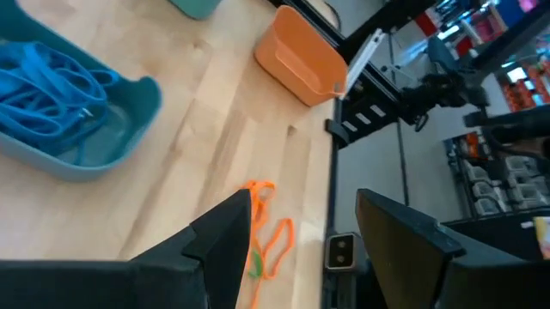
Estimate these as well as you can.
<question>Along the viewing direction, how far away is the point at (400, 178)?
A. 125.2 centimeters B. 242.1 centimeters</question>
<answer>B</answer>
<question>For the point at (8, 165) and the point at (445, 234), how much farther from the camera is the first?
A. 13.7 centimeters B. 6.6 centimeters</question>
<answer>A</answer>
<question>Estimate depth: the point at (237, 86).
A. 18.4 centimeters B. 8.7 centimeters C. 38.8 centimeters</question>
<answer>C</answer>
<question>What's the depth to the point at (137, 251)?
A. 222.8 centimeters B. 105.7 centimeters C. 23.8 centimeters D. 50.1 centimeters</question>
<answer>C</answer>
